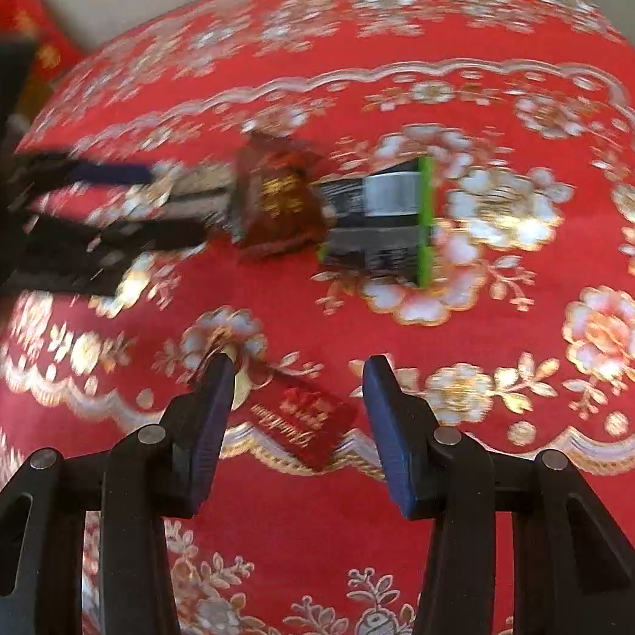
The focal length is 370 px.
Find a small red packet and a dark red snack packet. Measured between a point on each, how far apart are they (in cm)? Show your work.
Small red packet: at (302, 417), depth: about 16.2 cm
Dark red snack packet: at (275, 209), depth: about 19.6 cm
Gap in the image plane: about 10.1 cm
Depth gap = 19.6 - 16.2 = 3.4 cm
Straight-line distance = sqrt(gap in the image plane^2 + depth gap^2) = sqrt(10.1^2 + 3.4^2) = 10.7 cm
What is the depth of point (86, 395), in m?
0.215
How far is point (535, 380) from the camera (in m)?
0.139
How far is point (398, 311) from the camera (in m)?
0.175
